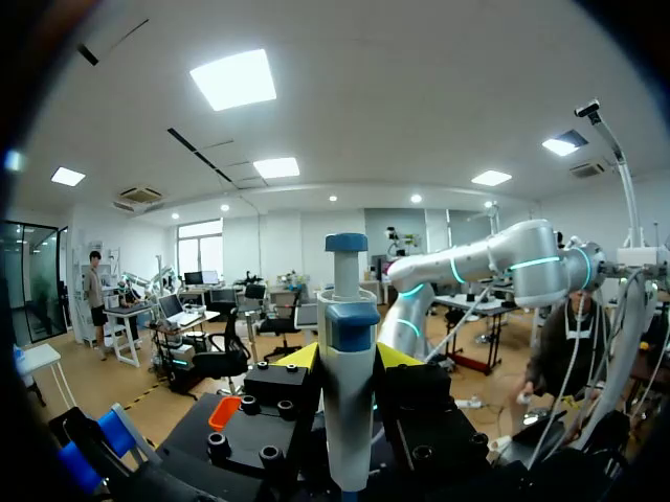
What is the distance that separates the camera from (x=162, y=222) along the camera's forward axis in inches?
167.85

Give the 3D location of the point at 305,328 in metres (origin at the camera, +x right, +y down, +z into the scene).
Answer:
(-0.328, 0.539, 1.715)

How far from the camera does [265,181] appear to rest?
11.304ft

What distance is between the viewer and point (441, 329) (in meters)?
3.396

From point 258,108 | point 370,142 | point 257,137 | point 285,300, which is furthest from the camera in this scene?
point 285,300

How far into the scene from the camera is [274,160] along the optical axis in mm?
2653

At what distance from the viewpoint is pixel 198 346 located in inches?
85.60

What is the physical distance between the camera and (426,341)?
2.365 meters

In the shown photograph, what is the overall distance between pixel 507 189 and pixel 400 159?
295.3cm

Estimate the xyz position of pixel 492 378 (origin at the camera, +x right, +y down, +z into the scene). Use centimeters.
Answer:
(147.1, 116.8, 165.1)

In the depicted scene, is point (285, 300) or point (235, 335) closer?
point (235, 335)

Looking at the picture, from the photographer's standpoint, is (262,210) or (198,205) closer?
(198,205)

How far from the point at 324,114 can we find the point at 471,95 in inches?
57.10

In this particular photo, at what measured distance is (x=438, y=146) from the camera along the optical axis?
2492mm

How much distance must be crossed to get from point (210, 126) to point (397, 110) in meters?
1.871

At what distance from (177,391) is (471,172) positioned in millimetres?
5156

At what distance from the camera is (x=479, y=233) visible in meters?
5.636
